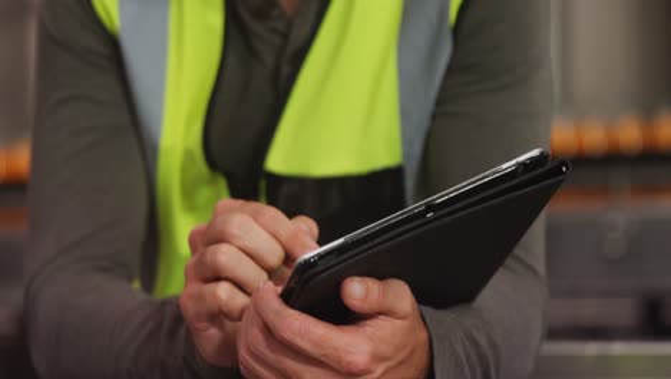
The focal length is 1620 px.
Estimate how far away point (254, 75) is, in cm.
152.9
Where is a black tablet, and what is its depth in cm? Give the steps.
Pixel: (433, 241)
Edge pixels: (290, 305), (568, 170)
Span in the image = sqrt((568 - 290)^2 + (305 - 170)^2) = 309 px
Real span: about 22.0 cm
Depth = focal length * real span / span in the image = 1620 * 22.0 / 309 = 115.3 cm
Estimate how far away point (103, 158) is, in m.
1.565
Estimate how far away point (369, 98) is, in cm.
151.2
